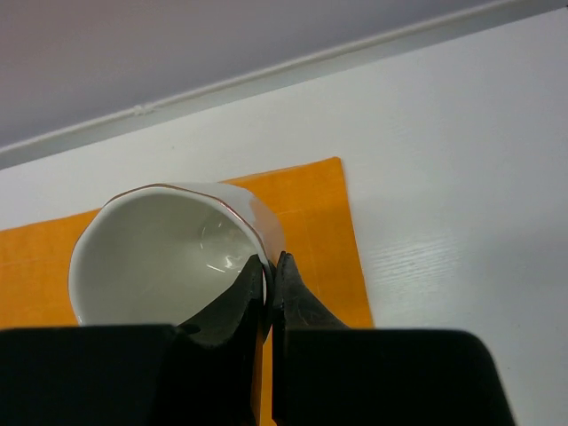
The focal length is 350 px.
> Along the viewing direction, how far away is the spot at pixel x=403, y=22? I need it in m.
0.380 metres
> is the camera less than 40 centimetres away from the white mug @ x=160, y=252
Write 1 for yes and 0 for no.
1
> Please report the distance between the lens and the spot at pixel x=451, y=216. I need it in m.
0.345 metres
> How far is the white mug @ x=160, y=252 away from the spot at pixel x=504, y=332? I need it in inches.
12.2 inches
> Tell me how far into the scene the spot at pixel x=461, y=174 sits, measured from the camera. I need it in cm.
35.2 centimetres
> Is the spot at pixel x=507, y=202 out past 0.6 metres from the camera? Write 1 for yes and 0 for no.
0
